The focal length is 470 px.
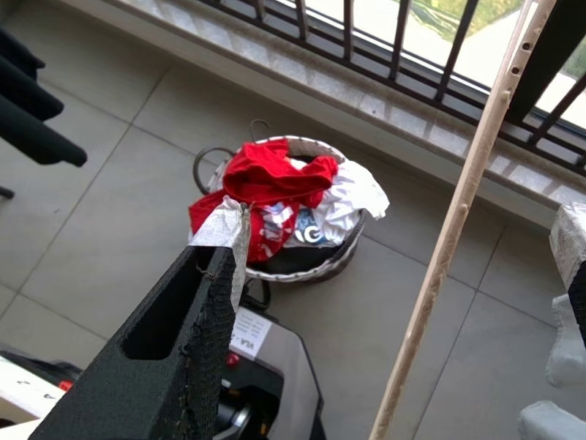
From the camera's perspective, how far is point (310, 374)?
3.719 ft

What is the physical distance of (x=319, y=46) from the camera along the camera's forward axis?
49.07 inches

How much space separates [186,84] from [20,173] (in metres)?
0.589

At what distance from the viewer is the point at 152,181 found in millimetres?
1581

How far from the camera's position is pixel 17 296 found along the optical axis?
1.545 m

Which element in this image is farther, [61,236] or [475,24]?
[61,236]

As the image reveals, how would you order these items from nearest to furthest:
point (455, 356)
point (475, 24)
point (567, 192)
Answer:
point (475, 24)
point (567, 192)
point (455, 356)

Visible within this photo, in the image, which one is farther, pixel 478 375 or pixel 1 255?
pixel 1 255

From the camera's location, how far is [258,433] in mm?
1157

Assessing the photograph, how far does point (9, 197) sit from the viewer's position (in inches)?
64.23

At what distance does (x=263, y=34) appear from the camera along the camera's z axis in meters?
1.331

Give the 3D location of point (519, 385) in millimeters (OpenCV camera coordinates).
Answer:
(643, 472, 1271)

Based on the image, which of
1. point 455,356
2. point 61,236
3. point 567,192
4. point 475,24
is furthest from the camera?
point 61,236

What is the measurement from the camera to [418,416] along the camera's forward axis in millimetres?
1306

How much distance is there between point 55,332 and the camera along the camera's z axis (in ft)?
4.923

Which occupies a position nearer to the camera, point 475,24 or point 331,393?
point 475,24

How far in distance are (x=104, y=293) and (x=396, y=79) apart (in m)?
1.044

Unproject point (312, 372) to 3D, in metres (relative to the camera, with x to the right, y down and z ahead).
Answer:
(0.046, 0.362, 1.136)

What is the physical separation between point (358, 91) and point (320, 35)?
0.170m

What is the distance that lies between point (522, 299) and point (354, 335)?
0.505 meters

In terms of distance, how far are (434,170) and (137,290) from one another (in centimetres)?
94.1

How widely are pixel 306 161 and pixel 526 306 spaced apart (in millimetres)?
761

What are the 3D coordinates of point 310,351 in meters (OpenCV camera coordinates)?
(0.053, 0.383, 1.392)
